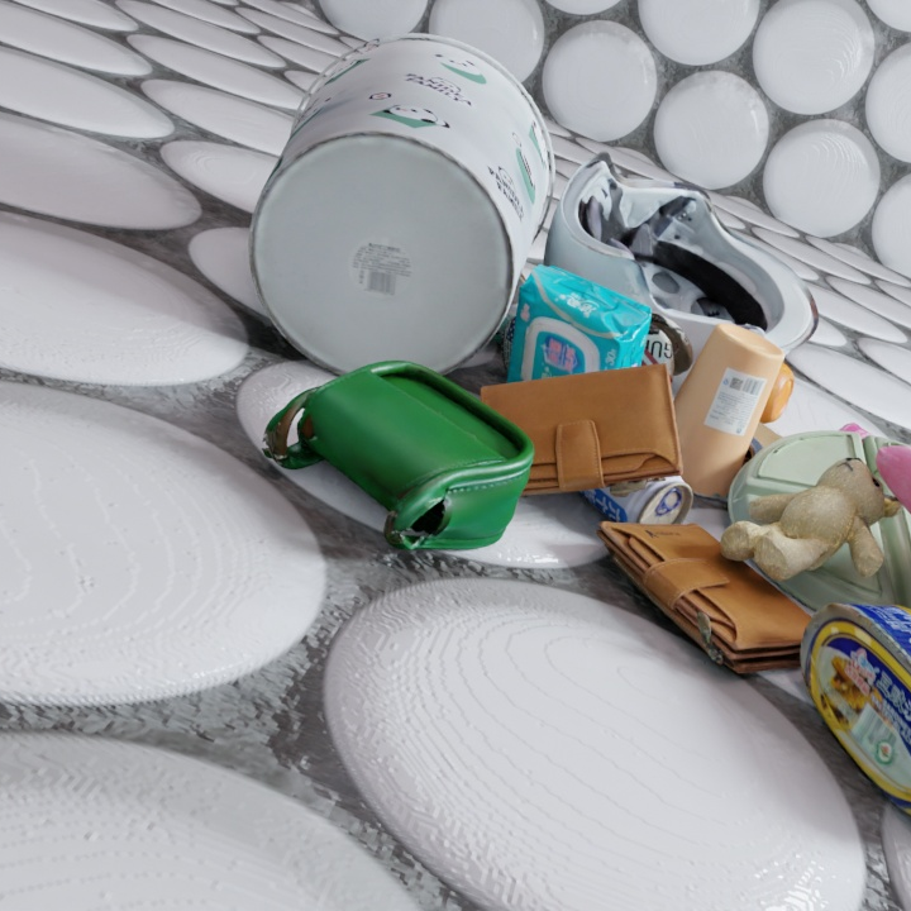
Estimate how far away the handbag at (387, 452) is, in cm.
67.7
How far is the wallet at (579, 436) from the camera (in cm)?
76.9
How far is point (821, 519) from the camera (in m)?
0.740
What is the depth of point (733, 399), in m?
0.873
